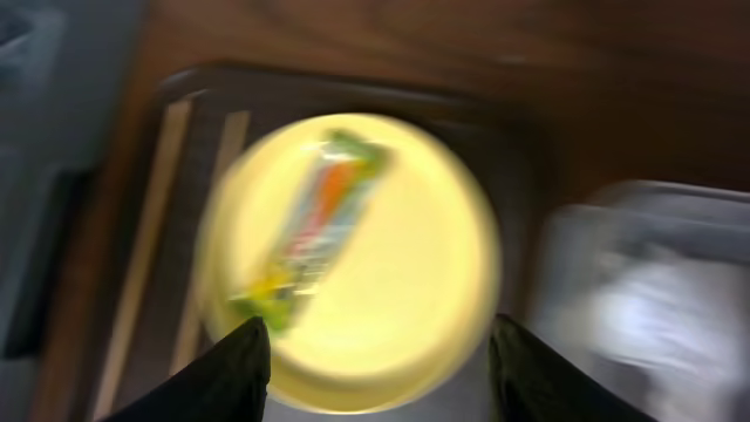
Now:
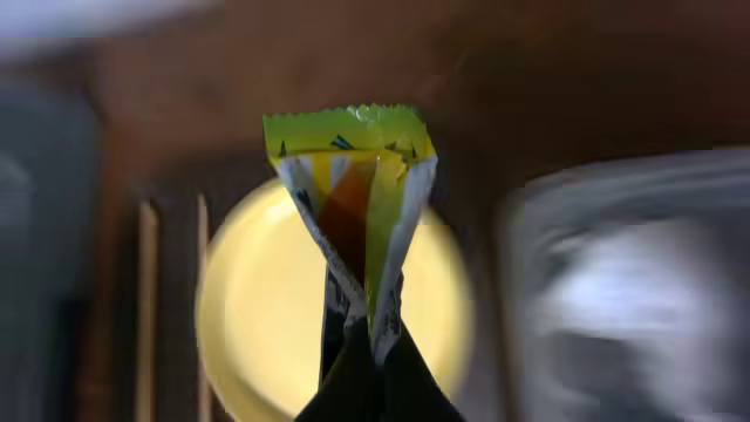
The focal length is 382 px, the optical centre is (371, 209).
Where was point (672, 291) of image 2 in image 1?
[681, 324]
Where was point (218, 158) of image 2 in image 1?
[265, 73]
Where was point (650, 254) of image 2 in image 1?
[672, 285]
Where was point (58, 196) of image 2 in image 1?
[90, 65]
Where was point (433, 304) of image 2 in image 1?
[444, 274]
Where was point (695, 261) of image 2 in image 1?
[713, 303]
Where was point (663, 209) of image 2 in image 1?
[699, 245]
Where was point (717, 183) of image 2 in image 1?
out of view
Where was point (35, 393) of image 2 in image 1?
[28, 254]
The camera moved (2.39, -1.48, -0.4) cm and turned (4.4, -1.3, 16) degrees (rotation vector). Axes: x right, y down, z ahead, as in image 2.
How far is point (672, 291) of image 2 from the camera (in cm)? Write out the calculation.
Match in image 1: (681, 324)
Lens distortion: small
With the camera's turn undone = (681, 324) rotated by (-4.4, 1.3, -16) degrees = (726, 263)
Disparity in x = 726 − 672 = 54 px
Pixels from centre = 726 − 371 = 355 px
Depth = (focal length × move right − pixels from centre × move ahead) ÷ disparity = (382 × 2.39 − 355 × (-0.4)) ÷ 54 = (912.98 − (-142)) ÷ 54 = 1054.98 ÷ 54 = 19.5 cm
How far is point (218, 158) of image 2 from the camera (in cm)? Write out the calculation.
Match in image 1: (265, 73)
Lens distortion: small
With the camera's turn undone = (265, 73) rotated by (-4.4, 1.3, -16) degrees = (248, 138)
Disparity in x = 248 − 218 = 30 px
Pixels from centre = 248 − 371 = -123 px
Depth = (focal length × move right − pixels from centre × move ahead) ÷ disparity = (382 × 2.39 − (-123) × (-0.4)) ÷ 30 = (912.98 − 49.2) ÷ 30 = 863.78 ÷ 30 = 28.8 cm
